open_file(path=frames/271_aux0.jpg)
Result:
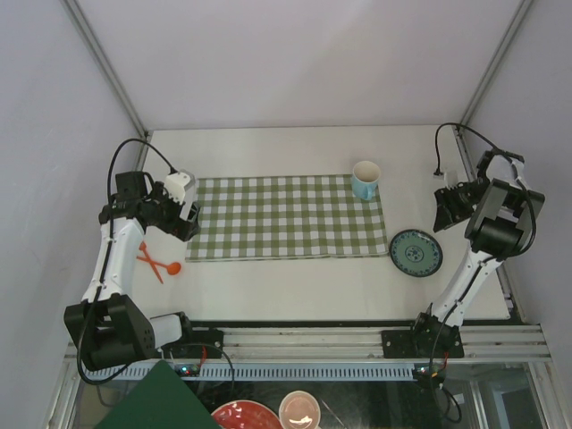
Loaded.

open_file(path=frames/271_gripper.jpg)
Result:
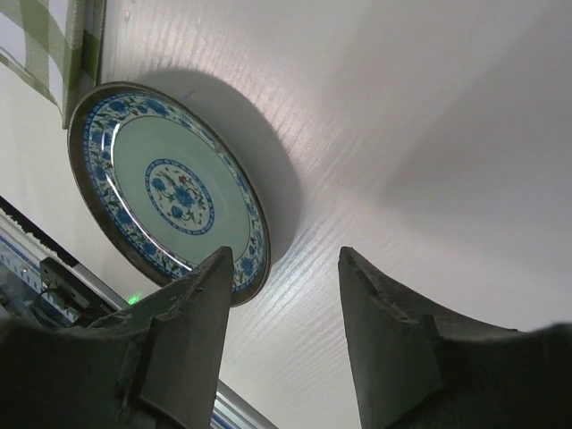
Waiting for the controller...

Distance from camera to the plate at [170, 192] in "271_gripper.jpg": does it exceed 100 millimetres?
yep
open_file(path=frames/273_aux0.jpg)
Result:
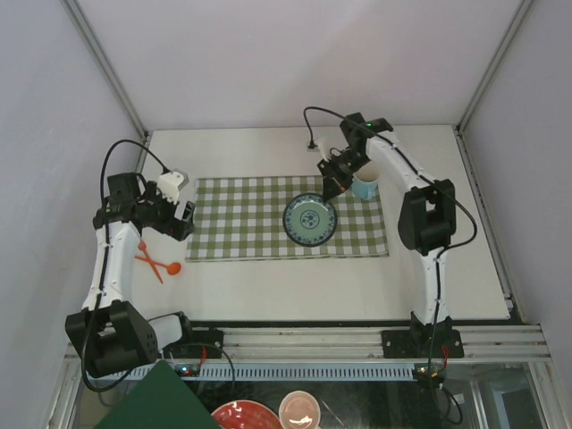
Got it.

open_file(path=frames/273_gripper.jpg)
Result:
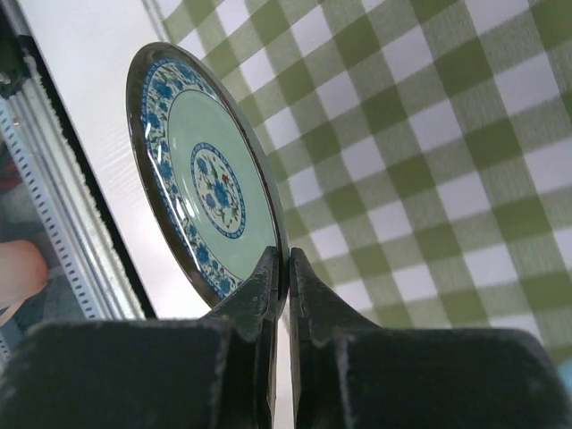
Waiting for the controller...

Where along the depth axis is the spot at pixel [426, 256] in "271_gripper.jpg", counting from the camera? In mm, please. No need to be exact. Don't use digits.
one hundred sixty-four millimetres
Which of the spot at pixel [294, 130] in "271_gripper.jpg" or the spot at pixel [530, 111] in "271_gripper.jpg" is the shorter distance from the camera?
the spot at pixel [530, 111] in "271_gripper.jpg"
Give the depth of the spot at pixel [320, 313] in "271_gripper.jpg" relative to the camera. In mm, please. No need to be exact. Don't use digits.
two hundred twenty millimetres
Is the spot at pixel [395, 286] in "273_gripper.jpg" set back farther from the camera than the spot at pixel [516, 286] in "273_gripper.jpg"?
yep
